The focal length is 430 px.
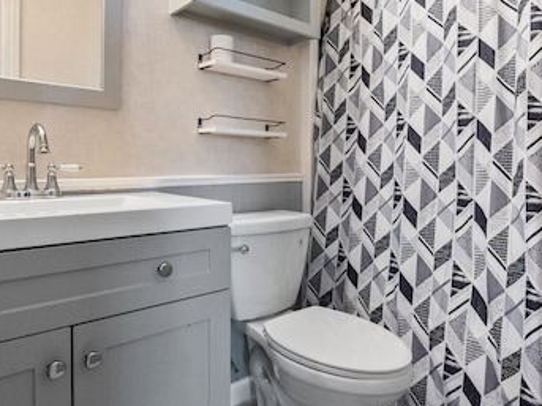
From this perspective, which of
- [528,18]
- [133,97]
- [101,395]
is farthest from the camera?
[133,97]

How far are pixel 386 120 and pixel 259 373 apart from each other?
3.52 feet

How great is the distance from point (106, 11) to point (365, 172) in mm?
1130

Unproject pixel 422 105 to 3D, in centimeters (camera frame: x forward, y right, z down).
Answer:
(155, 56, -37)

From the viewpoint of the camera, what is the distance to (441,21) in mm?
1482

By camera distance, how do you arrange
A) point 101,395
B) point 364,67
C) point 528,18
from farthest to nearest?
point 364,67 → point 528,18 → point 101,395

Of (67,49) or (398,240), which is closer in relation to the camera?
(67,49)

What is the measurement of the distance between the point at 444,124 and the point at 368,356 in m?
0.82

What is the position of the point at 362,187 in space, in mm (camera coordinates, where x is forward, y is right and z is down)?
(1788, 385, -73)

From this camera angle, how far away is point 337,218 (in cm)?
191

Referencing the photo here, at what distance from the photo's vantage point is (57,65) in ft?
4.32

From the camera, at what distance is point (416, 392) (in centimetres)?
165

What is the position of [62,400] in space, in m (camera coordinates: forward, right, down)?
(0.91, -0.42, 0.39)

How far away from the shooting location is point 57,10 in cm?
131

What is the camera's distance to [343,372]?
1.22 meters

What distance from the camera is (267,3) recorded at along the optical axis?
179 centimetres

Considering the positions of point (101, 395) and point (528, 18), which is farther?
point (528, 18)

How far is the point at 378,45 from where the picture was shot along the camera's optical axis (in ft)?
5.57

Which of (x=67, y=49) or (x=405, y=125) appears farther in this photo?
(x=405, y=125)

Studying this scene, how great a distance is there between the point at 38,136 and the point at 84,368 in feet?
2.16

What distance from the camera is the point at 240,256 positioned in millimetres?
1519

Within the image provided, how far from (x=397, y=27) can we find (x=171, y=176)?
1047 millimetres

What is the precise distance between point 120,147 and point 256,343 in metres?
0.84
